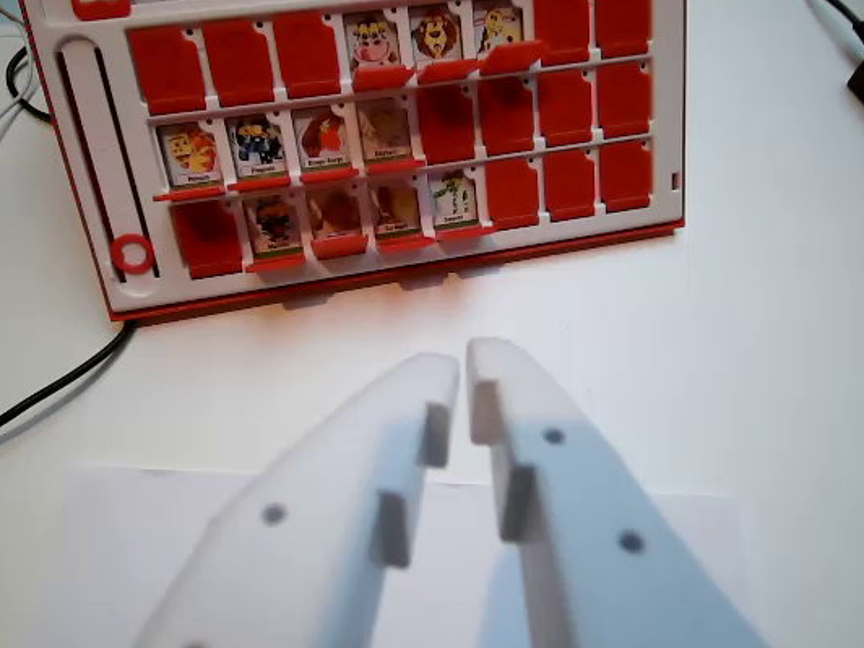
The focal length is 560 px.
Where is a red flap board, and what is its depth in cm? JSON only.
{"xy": [239, 51], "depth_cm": 25.6}
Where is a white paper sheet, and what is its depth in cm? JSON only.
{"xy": [130, 523], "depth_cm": 24.2}
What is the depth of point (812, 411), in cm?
26.5
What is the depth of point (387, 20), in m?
0.27
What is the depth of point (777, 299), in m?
0.30
